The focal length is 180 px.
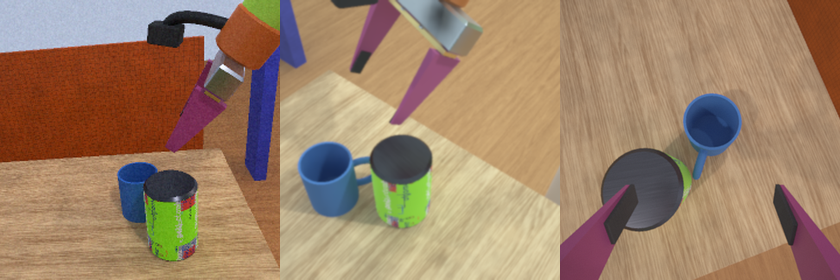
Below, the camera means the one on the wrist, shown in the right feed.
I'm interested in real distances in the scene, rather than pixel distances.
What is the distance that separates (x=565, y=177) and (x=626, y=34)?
0.805 ft

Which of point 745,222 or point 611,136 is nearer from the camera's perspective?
point 745,222

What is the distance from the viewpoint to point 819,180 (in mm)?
270

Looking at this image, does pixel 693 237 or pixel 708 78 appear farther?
pixel 708 78

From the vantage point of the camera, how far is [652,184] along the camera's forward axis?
0.168 meters

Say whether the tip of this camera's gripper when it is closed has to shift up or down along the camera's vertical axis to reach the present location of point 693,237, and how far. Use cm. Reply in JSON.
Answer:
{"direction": "down", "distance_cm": 10.5}

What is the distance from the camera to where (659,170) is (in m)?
0.170

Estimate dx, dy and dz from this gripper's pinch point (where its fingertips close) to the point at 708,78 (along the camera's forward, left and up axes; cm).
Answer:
(18.6, -1.2, 13.5)

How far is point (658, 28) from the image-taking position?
32.2cm

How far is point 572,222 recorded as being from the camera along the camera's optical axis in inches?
10.63

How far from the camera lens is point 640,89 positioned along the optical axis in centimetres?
30.3

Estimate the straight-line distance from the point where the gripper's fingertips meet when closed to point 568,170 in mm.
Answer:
254

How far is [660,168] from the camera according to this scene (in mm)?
170

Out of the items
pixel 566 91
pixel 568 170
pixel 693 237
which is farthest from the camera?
pixel 566 91

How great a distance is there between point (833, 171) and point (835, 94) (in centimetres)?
48.7

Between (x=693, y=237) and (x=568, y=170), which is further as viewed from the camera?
(x=568, y=170)

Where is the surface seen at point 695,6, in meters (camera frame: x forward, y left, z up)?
(0.329, 0.008, 0.239)

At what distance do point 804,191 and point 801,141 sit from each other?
7.9 centimetres

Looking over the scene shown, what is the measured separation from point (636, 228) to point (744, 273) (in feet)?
3.036

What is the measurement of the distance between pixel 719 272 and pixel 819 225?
2.568ft

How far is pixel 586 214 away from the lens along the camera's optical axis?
0.891 ft

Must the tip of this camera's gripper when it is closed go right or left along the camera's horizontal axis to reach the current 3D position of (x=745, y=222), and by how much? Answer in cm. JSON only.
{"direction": "right", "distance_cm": 6.4}

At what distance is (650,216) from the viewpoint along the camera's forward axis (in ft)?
0.536

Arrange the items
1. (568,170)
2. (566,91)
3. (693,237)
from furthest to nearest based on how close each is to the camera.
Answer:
1. (566,91)
2. (568,170)
3. (693,237)

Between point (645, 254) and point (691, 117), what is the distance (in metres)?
0.198

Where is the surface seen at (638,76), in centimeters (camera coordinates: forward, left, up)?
(30.7, 9.8, 10.3)

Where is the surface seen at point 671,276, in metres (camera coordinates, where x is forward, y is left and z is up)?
(0.254, 0.038, -0.186)
